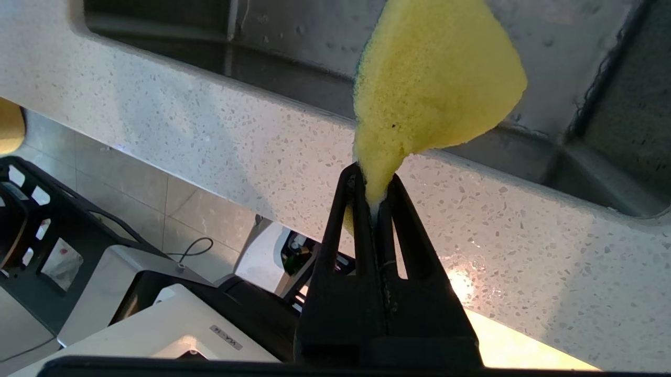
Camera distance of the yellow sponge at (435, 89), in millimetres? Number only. 105
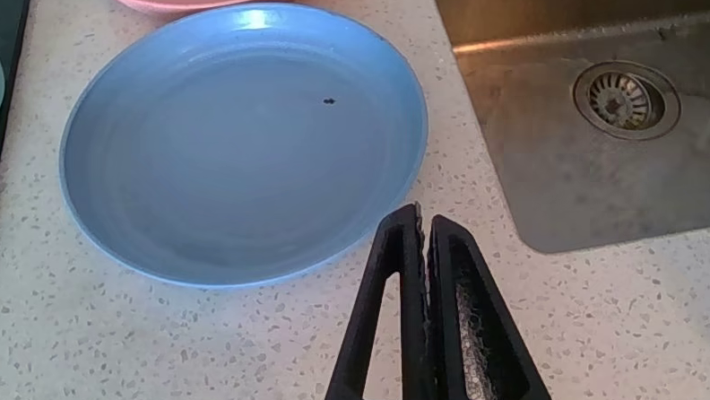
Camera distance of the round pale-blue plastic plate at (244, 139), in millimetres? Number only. 352
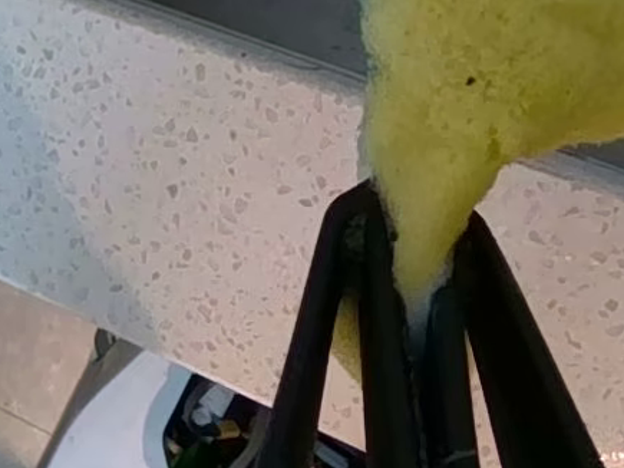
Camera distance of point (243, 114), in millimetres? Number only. 264
